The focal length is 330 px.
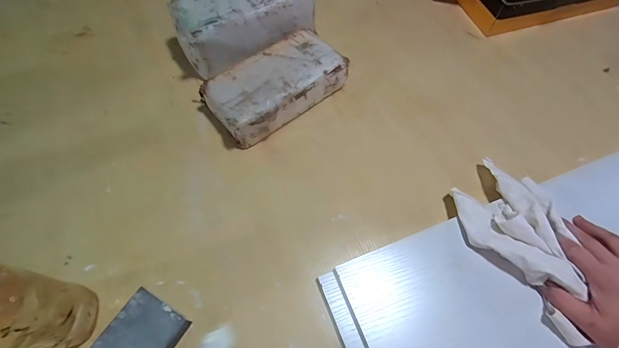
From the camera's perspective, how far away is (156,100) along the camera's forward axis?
54.3 cm

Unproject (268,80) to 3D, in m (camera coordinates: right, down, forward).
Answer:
(-0.060, -0.136, 0.478)

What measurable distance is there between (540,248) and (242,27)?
1.628 ft

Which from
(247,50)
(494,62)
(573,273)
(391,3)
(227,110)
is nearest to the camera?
(573,273)

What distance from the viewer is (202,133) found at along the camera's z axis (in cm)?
50.9

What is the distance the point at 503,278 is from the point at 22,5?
37.87 inches

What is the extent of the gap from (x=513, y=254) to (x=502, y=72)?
371mm

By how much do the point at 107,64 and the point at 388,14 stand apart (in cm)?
52.8

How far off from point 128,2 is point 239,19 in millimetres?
318

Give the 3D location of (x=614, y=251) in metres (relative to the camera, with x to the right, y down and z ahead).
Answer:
(0.336, 0.085, 0.359)

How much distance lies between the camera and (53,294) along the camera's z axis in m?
0.312

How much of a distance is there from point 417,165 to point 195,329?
363mm

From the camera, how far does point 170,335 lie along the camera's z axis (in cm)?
35.0

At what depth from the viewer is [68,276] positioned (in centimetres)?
39.6

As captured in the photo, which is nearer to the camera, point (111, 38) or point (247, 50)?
point (247, 50)

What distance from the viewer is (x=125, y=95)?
54.4cm

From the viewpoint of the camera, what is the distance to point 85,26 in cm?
62.6

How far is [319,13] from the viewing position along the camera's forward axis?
64.4 cm

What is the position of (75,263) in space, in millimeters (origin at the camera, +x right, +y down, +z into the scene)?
(-293, 111, 409)

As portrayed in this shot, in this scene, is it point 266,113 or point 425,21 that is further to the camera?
point 425,21

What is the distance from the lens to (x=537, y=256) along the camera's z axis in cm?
36.4

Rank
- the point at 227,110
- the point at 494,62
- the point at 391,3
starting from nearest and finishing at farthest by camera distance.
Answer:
the point at 227,110 → the point at 494,62 → the point at 391,3

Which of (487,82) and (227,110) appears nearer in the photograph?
(227,110)
